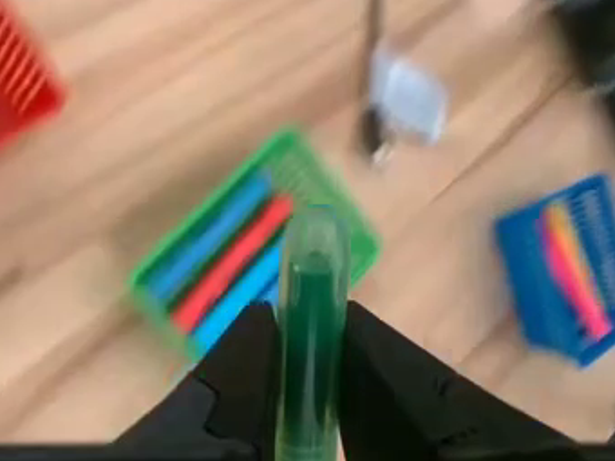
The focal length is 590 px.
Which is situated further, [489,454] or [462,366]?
[462,366]

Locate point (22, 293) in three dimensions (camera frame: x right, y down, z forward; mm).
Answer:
(-173, 39, 341)

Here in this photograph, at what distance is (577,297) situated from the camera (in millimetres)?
561

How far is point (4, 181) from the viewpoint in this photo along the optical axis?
34.0cm

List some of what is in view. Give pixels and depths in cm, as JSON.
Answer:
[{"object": "green marker", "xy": [308, 335], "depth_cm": 9.3}]

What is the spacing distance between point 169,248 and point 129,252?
2.6 cm

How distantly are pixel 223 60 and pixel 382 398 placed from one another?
389 mm

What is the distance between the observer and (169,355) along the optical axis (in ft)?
1.272

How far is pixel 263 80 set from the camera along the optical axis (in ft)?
1.459

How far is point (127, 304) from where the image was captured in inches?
14.76

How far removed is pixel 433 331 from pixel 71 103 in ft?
1.133

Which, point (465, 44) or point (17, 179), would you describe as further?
point (465, 44)

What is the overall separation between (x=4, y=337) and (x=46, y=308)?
0.094 feet

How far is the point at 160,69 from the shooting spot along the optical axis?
400mm

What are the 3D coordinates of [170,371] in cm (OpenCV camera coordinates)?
(-9.3, 9.5, 38.8)

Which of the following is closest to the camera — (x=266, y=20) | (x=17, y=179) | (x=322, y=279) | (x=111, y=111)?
(x=322, y=279)

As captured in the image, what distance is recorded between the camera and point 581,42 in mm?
645

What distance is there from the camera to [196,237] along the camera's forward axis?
1.276 ft
